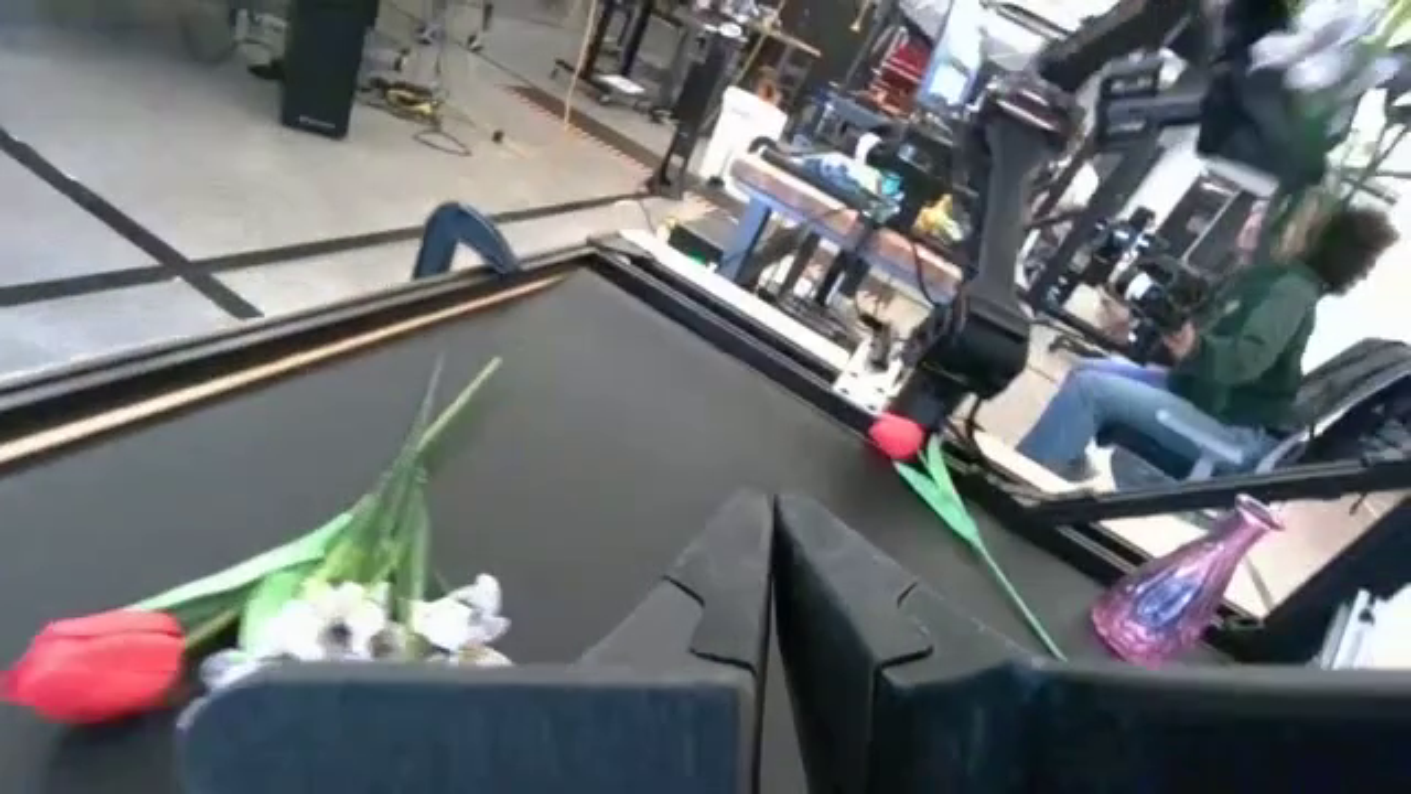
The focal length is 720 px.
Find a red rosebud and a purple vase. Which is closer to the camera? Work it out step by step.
Red rosebud: at (100, 660), depth ≈ 22.9 cm
Purple vase: at (1182, 583), depth ≈ 53.2 cm
Comparison: 22.9 < 53.2
Closer to the camera: red rosebud
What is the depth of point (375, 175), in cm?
291.5
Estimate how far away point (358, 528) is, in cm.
32.5
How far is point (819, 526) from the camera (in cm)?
9.0
